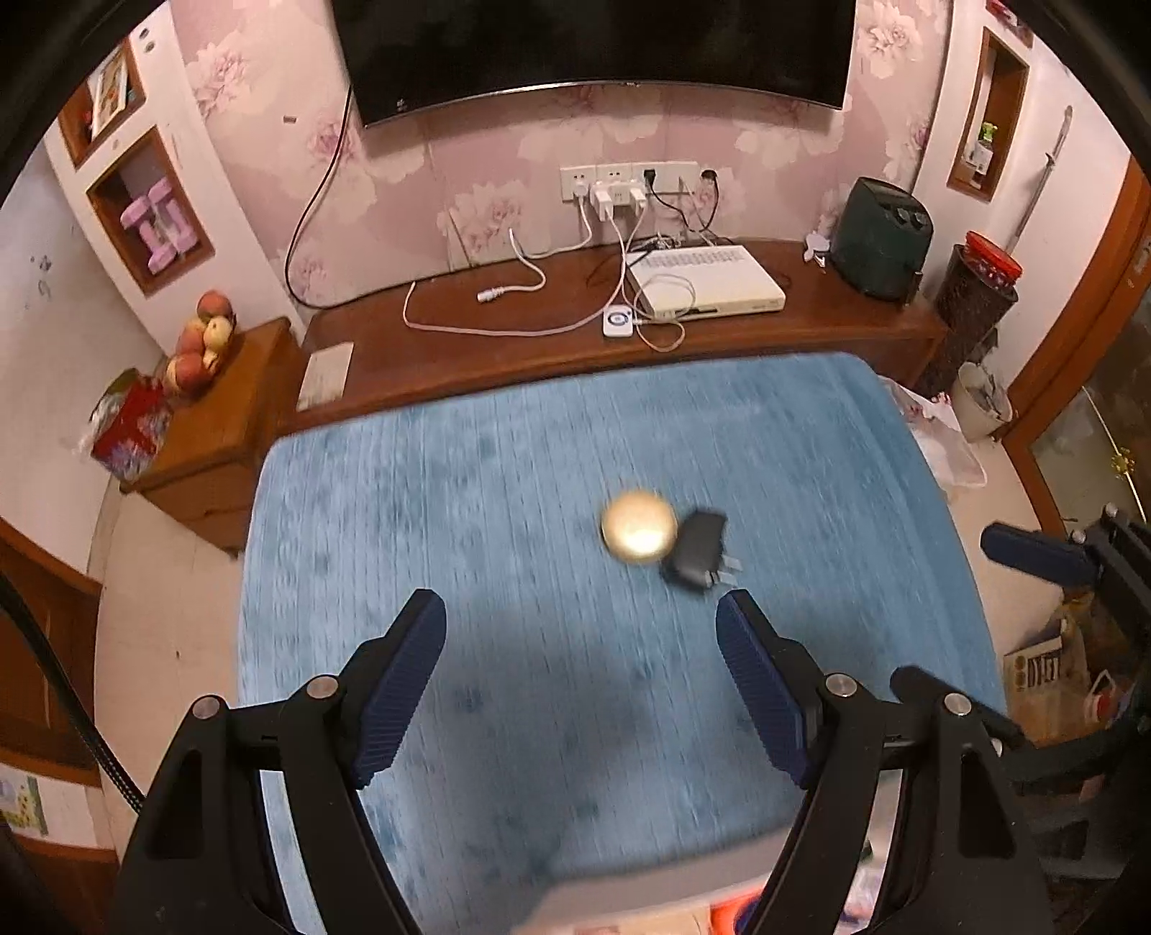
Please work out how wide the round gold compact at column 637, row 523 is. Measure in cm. About 5.4 cm, judging by the image.
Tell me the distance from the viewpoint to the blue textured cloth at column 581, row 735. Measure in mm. About 256 mm from the camera.
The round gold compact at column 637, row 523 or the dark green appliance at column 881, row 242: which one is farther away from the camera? The farther one is the dark green appliance.
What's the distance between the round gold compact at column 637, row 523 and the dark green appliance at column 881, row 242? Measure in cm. Around 104.8 cm.
